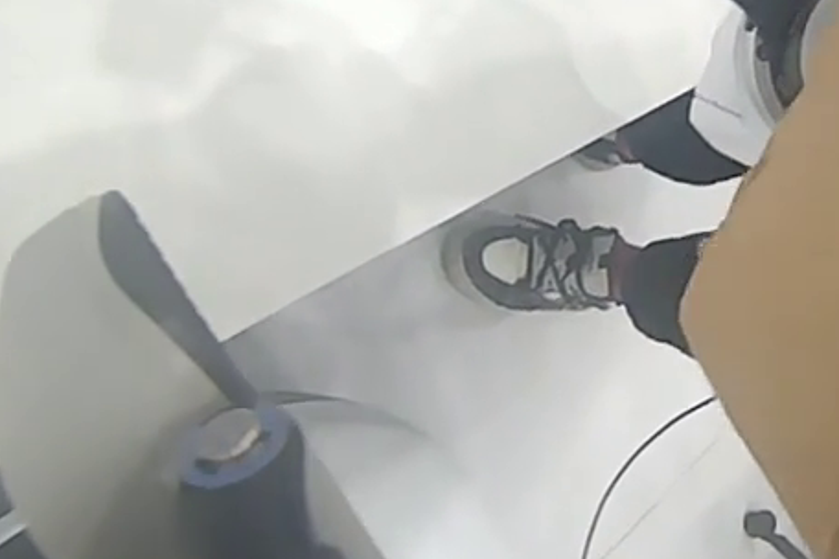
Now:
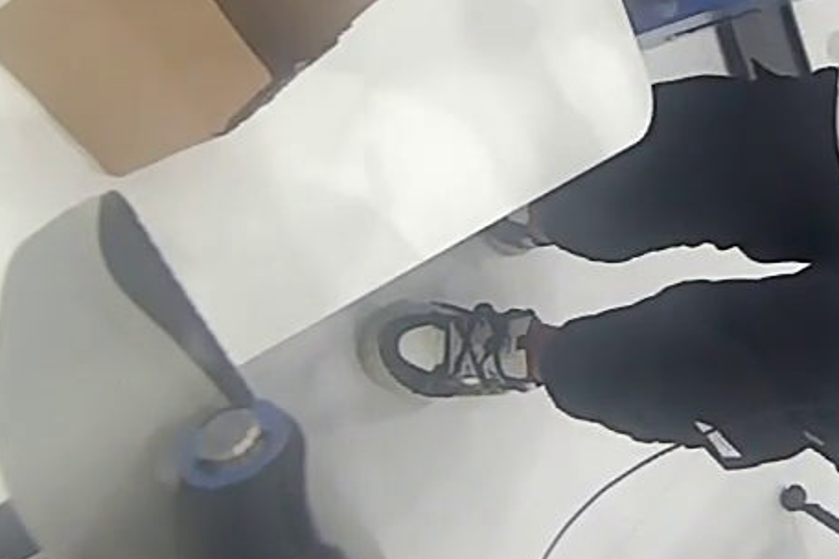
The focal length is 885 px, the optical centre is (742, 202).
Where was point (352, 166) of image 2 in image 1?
[420, 90]
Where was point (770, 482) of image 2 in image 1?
out of view
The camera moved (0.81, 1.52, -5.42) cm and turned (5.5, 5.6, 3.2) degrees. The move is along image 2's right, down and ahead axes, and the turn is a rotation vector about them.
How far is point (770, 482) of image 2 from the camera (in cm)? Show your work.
In image 1: out of view, so can't triangulate
Depth ≈ 206.0 cm
